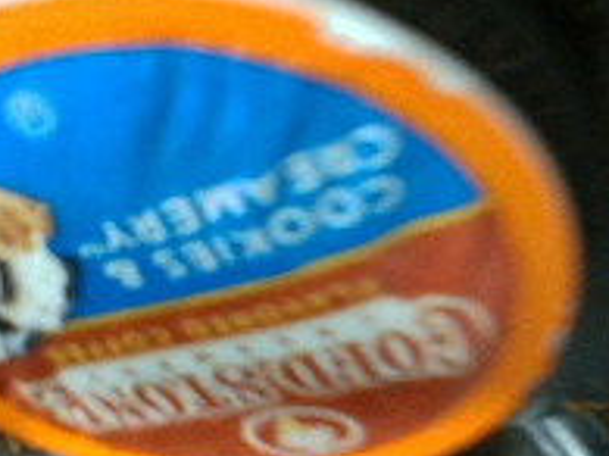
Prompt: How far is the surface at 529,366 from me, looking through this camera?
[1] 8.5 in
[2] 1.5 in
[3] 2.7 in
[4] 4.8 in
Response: 3

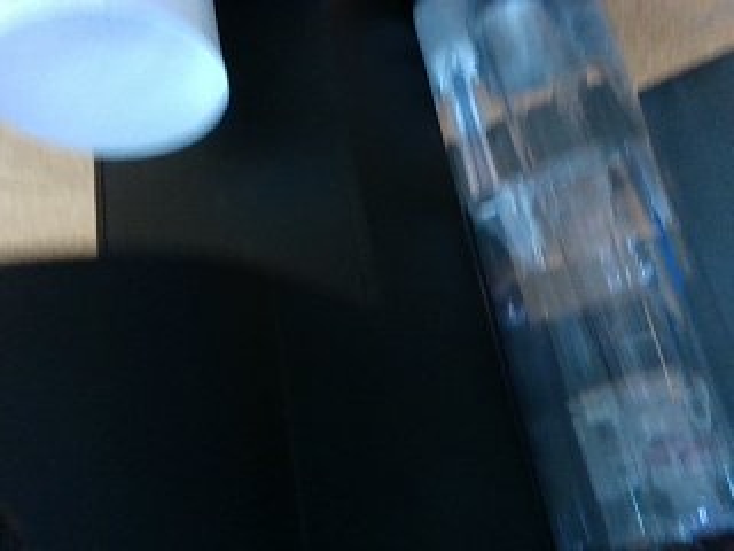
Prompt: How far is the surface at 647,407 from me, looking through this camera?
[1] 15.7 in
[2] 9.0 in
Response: 2

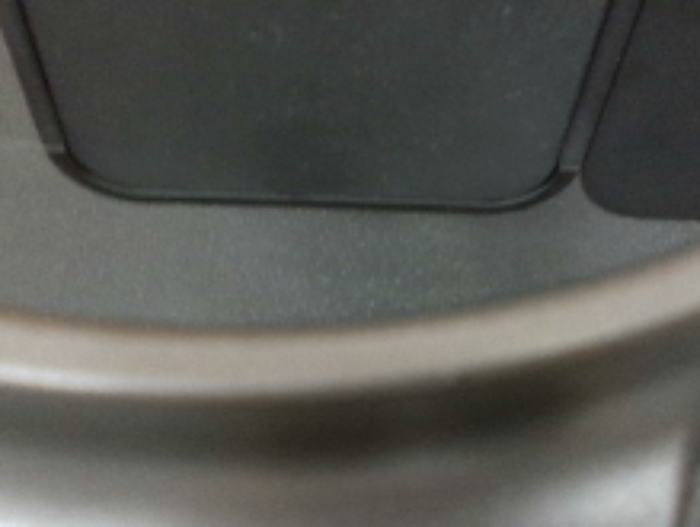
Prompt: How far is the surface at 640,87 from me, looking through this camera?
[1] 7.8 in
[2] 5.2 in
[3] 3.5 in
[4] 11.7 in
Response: 1

